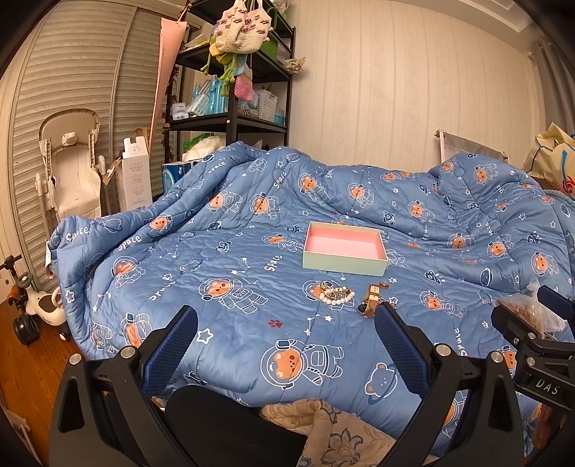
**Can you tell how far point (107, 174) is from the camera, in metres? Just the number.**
0.645

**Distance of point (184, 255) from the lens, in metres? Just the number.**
0.502

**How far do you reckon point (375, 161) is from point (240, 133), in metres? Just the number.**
1.120

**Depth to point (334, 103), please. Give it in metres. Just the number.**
1.384

